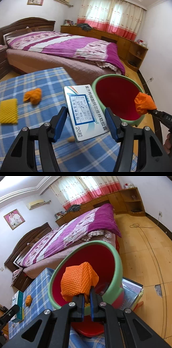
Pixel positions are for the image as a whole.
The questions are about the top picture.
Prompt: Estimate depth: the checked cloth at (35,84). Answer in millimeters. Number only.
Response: 275

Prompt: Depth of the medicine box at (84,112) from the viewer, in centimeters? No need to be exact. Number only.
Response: 11

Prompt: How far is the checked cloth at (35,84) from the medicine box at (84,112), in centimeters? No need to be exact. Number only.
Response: 26

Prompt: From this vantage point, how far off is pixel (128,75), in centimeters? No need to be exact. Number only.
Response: 175

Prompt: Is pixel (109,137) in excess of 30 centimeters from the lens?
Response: no

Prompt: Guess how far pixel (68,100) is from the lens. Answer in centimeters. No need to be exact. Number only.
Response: 12

